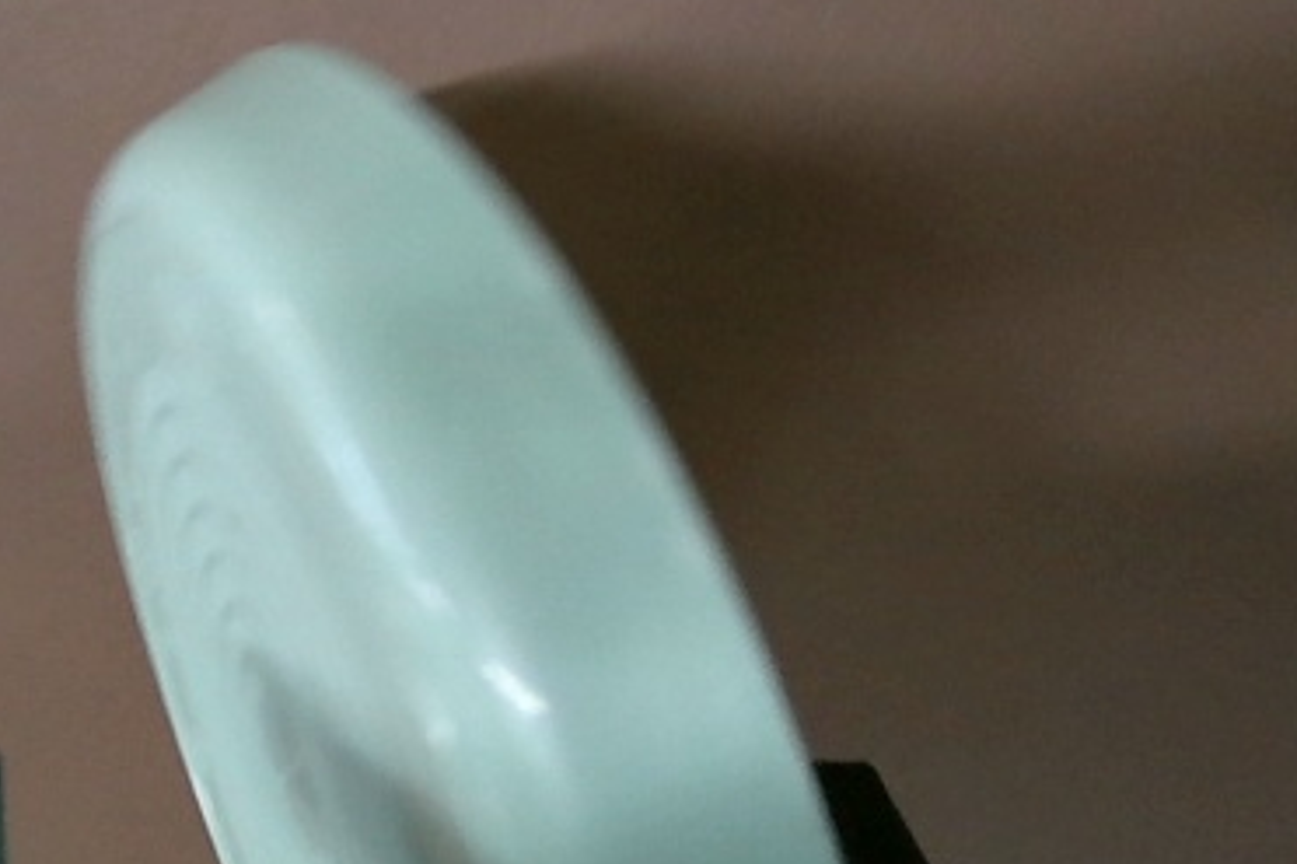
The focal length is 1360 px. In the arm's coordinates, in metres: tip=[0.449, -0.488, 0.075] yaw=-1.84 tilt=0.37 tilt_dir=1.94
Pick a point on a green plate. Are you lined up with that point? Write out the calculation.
Green plate: at (410, 470)
Spot straight below the gripper: (408, 790)
Gap right in the image ≈ 0.016 m
Gap up in the image ≈ 0.062 m
Image right, in the arm's axes = (cos(yaw), sin(yaw)) = (cos(-1.84), sin(-1.84)) = (-0.266, -0.964)
Image up, in the arm's axes = (-sin(yaw), cos(yaw)) = (0.964, -0.266)
Move = gap right * image right + gap up * image up = 0.016 * (-0.266, -0.964) + 0.062 * (0.964, -0.266) = (0.056, -0.032) m
Goal = tip + move = (0.449, -0.488) + (0.056, -0.032) = (0.505, -0.520) m
Length of the move = sqrt(0.056^2 + (-0.032)^2) = 0.064 m
Lined up (within 0.02 m)? 0.064 >= 0.02, so no
